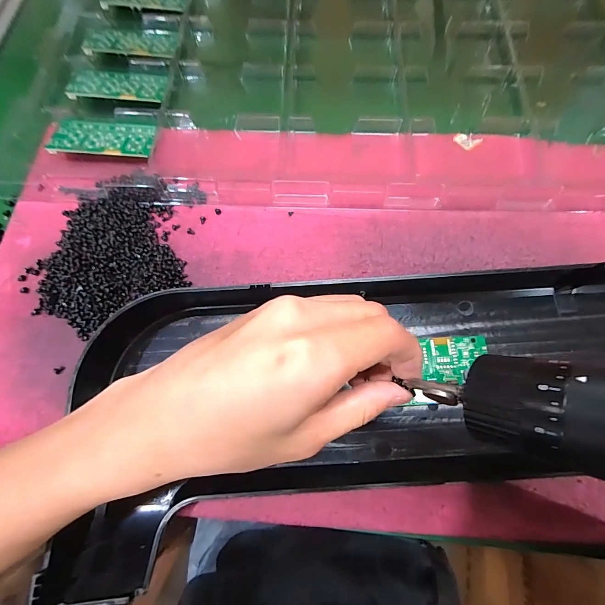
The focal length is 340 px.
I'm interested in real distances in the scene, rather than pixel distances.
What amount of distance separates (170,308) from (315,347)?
184mm

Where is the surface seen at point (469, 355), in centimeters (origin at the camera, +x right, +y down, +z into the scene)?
(12.7, 4.0, 25.6)

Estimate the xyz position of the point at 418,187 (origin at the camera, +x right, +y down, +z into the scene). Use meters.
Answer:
(0.107, -0.105, 0.311)

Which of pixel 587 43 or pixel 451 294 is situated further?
pixel 587 43

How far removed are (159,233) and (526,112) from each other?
371 millimetres

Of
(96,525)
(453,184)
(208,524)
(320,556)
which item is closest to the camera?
(96,525)

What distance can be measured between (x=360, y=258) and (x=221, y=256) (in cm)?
12.0

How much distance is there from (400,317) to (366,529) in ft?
0.497

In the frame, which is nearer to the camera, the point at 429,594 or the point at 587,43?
the point at 429,594

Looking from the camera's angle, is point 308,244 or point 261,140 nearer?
point 308,244

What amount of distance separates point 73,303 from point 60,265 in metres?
0.038

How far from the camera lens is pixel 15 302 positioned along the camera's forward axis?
27.7 cm

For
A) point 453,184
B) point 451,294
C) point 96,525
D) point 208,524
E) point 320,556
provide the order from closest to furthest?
1. point 96,525
2. point 451,294
3. point 453,184
4. point 320,556
5. point 208,524

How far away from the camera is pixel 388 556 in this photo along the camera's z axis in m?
0.365

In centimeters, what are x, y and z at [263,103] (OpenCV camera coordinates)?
(-4.2, -21.5, 36.5)

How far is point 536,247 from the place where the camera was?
29.5cm

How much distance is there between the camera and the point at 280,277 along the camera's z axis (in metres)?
0.288

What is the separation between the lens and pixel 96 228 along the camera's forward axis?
28.8 cm

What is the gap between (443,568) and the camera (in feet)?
1.157

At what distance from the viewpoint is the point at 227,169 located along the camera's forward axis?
0.321m

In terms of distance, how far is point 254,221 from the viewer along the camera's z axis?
0.305 metres

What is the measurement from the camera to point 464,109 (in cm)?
34.0

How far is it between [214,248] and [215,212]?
0.115 feet
